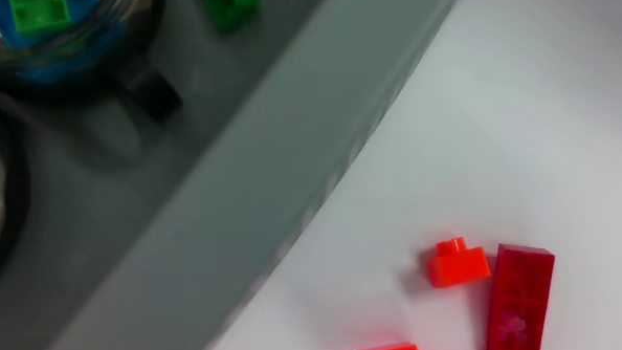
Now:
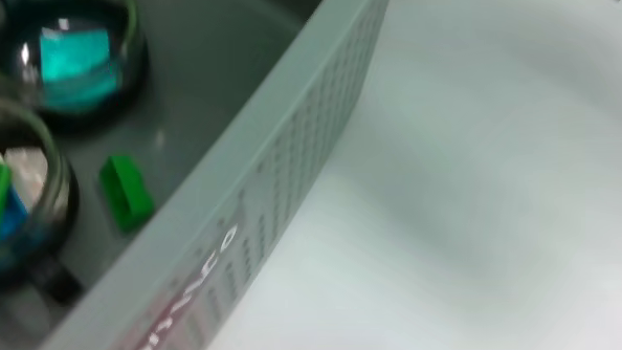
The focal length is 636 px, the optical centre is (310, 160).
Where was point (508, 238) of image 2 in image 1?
out of view
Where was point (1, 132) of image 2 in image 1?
out of view
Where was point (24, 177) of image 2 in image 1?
out of view
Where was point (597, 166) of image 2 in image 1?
out of view
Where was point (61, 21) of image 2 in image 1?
out of view
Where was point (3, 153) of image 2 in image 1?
out of view
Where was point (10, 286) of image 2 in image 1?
[87, 98]
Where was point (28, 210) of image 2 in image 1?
out of view
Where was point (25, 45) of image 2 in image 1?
out of view
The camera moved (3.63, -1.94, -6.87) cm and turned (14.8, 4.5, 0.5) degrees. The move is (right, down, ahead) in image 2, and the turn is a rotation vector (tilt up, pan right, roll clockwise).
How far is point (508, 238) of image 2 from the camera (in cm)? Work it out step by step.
Match in image 1: out of view, so can't triangulate
Depth ≈ 30.2 cm
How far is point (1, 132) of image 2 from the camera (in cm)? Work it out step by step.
Match in image 1: out of view, so can't triangulate
Depth ≈ 27.7 cm
